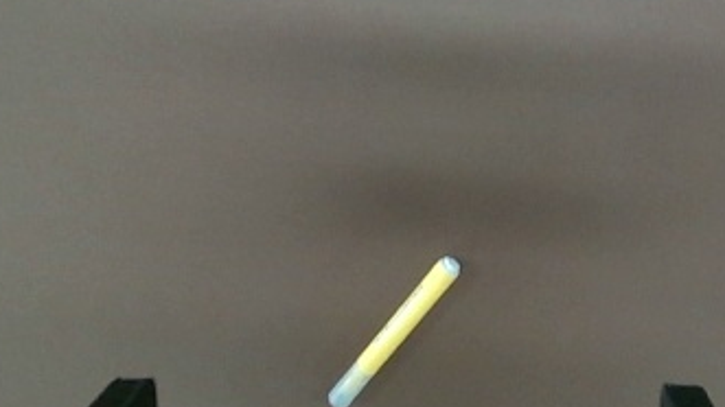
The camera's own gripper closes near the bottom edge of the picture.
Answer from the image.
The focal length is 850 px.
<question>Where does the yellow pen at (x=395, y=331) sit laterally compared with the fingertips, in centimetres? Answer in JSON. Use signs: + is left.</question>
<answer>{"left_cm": 3.5}</answer>
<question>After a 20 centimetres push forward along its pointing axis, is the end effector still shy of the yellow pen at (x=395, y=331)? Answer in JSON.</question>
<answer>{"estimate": true}</answer>
